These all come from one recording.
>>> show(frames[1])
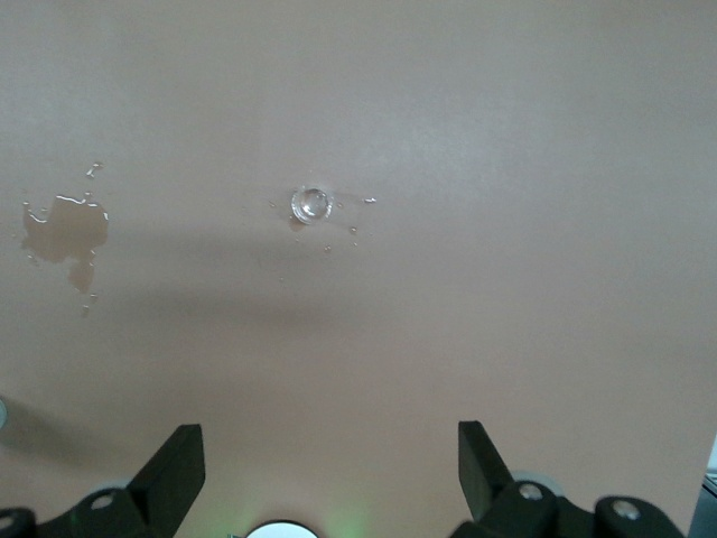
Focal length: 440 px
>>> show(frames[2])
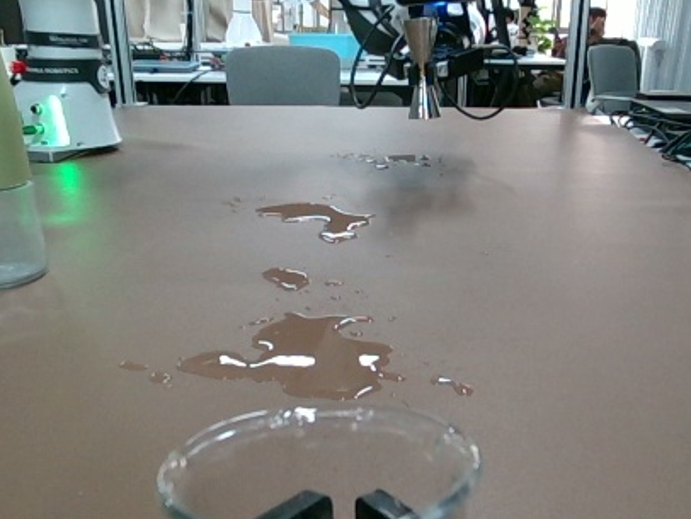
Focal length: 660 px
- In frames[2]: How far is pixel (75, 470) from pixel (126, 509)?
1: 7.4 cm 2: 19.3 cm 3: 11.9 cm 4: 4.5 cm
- 4
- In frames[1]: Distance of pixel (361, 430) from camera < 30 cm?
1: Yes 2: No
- 2
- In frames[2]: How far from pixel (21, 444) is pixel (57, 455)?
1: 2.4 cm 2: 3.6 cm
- 1
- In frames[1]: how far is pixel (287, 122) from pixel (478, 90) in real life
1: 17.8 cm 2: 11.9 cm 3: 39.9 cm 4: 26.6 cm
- 4
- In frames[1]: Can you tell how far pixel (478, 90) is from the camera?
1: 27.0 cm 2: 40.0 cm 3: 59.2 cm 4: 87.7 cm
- 3
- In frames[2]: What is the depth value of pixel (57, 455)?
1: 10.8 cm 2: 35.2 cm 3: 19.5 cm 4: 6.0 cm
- 2
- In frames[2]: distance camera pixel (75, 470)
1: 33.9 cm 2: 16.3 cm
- 1
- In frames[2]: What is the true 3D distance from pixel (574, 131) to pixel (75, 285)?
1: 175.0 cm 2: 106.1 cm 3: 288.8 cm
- 2
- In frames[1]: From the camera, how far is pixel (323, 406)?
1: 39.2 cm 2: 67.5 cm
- 2
